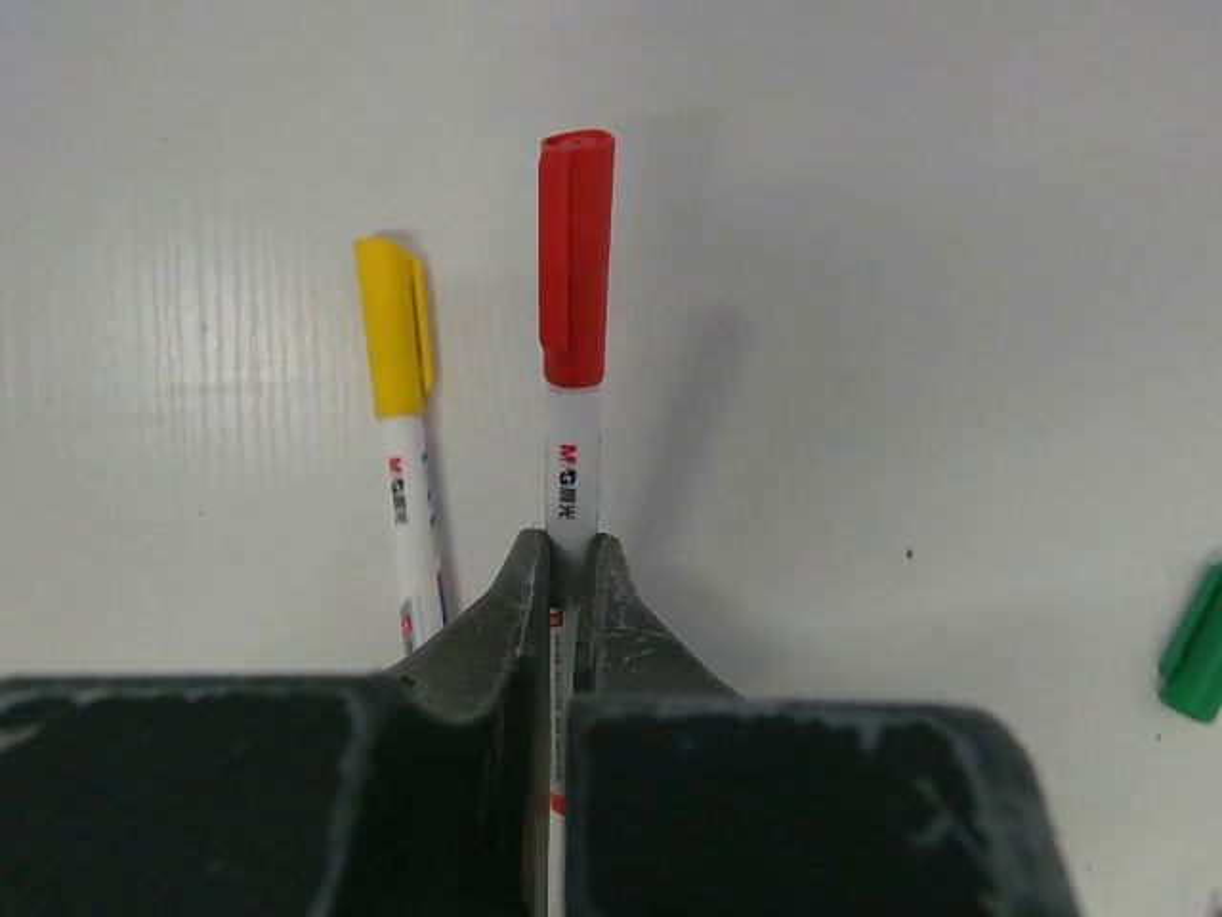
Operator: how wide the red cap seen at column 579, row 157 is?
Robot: 11 mm.
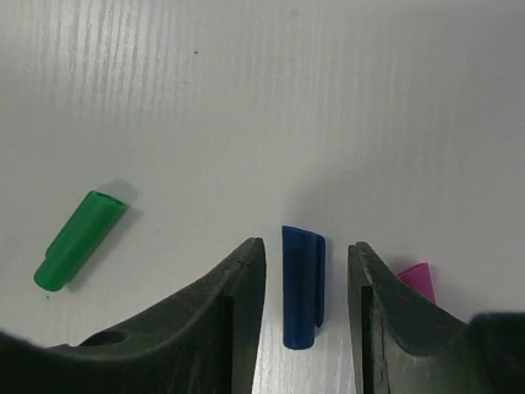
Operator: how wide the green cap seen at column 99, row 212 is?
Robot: 14 mm.
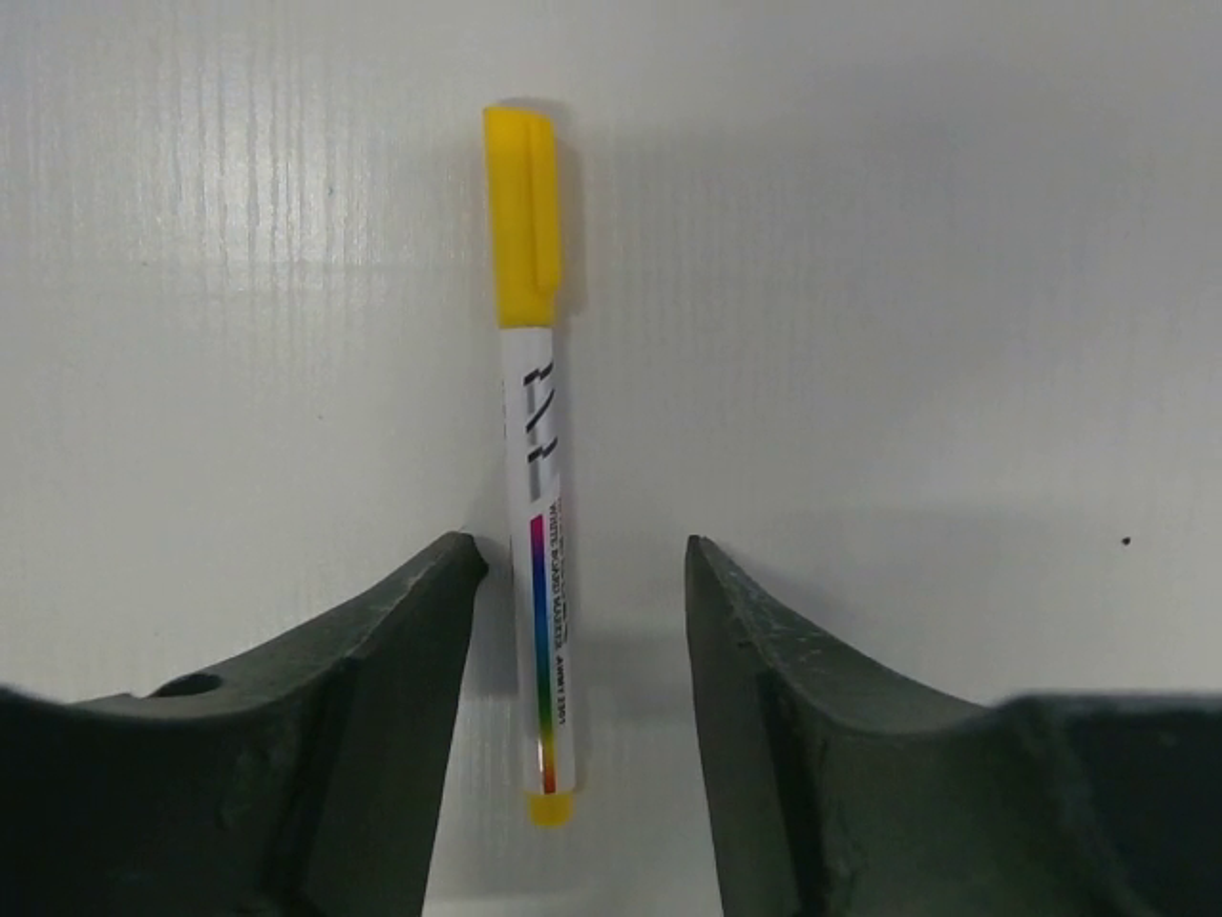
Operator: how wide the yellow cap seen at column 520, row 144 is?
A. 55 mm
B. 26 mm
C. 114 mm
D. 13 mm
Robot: D
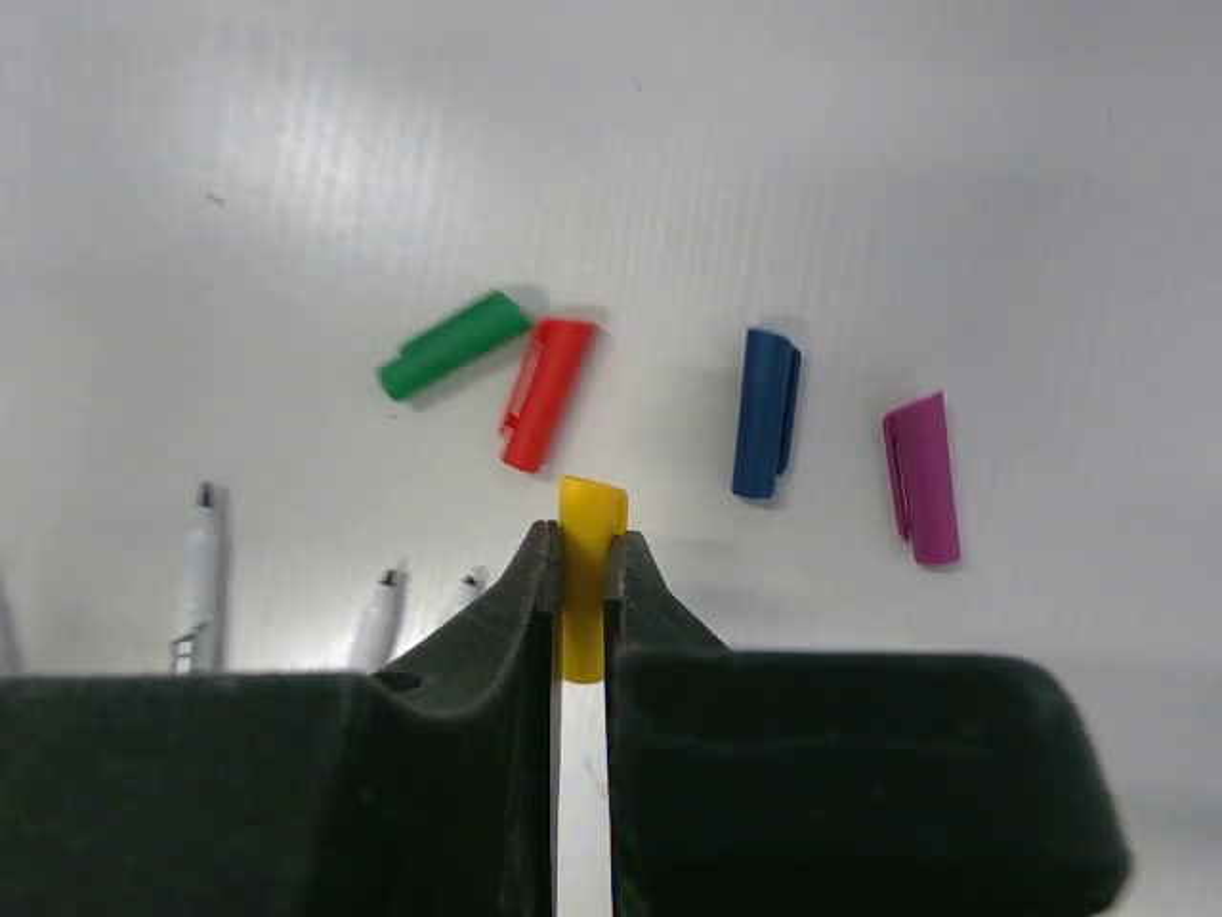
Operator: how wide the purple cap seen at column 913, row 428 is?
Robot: 14 mm.
